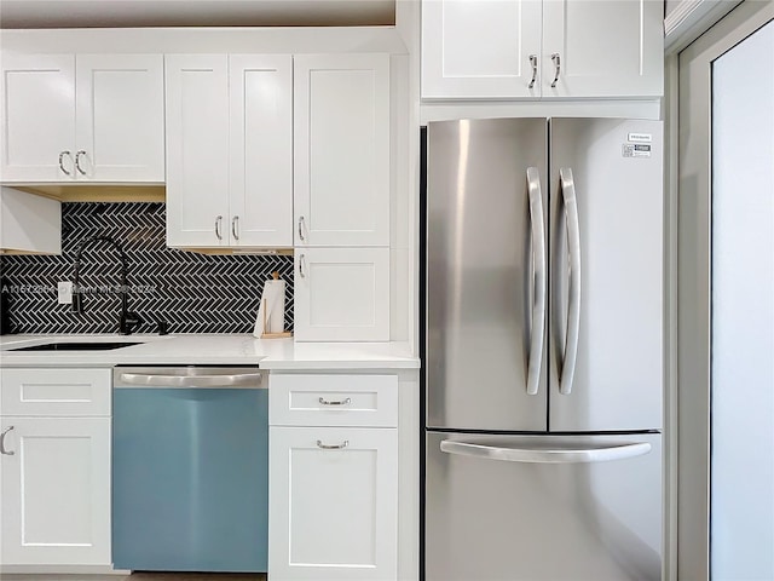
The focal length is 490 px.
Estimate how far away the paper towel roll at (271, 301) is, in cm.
247.7
